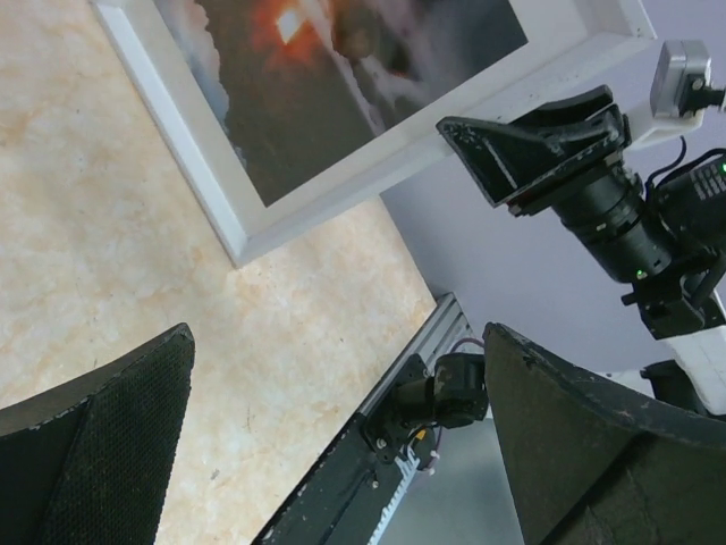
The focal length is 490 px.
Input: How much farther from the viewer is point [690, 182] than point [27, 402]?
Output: 277 mm.
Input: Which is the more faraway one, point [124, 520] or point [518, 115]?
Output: Point [518, 115].
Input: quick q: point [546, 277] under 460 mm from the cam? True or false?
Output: False.
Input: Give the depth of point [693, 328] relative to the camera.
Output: 430 mm.
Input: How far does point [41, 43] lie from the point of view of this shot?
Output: 470 mm.
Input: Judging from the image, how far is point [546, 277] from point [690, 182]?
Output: 531 mm.
